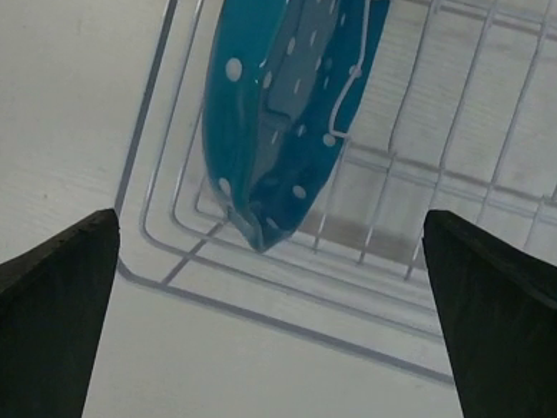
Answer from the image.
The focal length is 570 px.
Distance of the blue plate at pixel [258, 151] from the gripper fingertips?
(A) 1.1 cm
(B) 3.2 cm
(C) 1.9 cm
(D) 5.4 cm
(D) 5.4 cm
